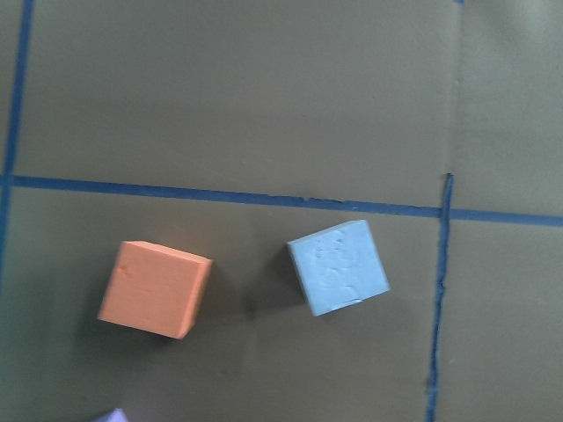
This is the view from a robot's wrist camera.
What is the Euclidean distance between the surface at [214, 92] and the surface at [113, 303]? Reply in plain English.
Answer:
Measured point to point, the surface at [214, 92] and the surface at [113, 303] are 0.201 m apart.
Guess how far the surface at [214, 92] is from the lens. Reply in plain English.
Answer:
The distance from the camera to the surface at [214, 92] is 0.374 m.
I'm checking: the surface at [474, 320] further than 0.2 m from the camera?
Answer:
Yes
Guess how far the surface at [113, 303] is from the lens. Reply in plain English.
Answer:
The range from the camera to the surface at [113, 303] is 0.306 m.
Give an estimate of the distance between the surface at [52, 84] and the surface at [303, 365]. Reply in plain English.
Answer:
The segment joining the surface at [52, 84] and the surface at [303, 365] has a length of 0.338 m.
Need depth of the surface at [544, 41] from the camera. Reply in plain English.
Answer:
The surface at [544, 41] lies at roughly 0.400 m from the camera.
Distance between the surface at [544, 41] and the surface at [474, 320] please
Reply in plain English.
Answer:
The distance of the surface at [544, 41] from the surface at [474, 320] is about 0.281 m.
